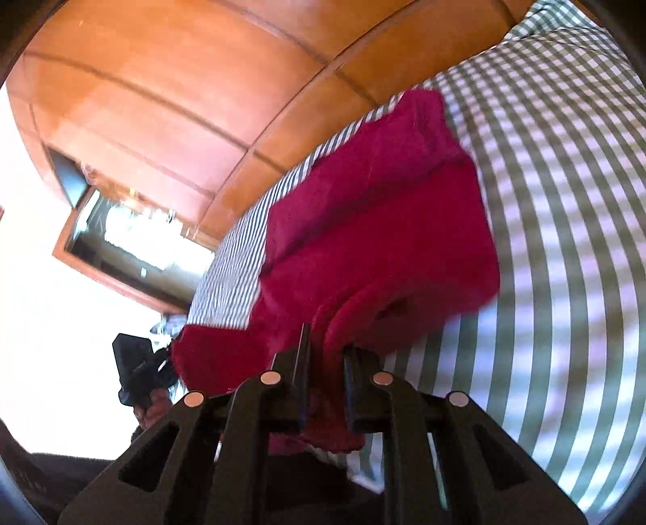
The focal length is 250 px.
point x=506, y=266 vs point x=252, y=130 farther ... point x=252, y=130
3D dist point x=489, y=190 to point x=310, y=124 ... 53.1 centimetres
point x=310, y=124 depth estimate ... 56.9 centimetres
